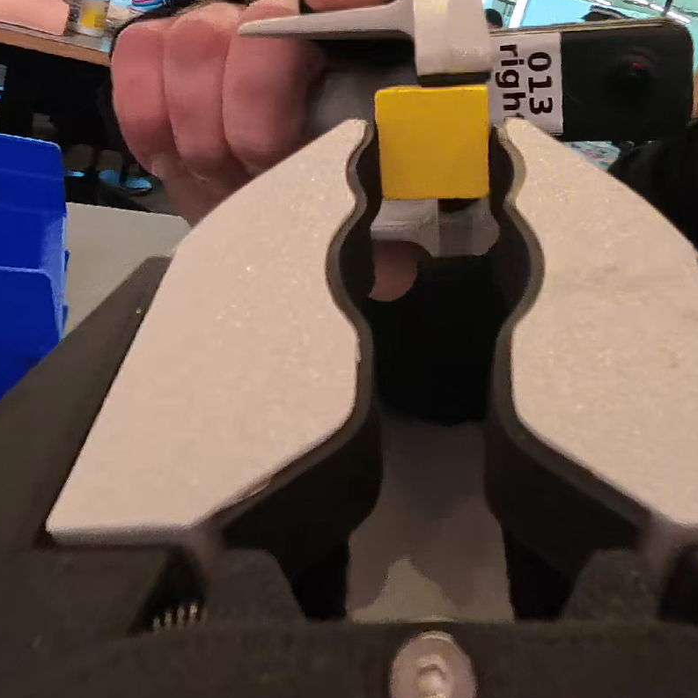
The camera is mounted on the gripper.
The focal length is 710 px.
Query: What's the camera depth reading for the point at (500, 581) in mm?
Result: ~418 millimetres.
Query: Please determine whether the point at (16, 256) is closer to the camera than the point at (50, 304).
Result: No.
Query: Depth of the point at (84, 125) from the viewer in mm?
Result: ~2175 millimetres.
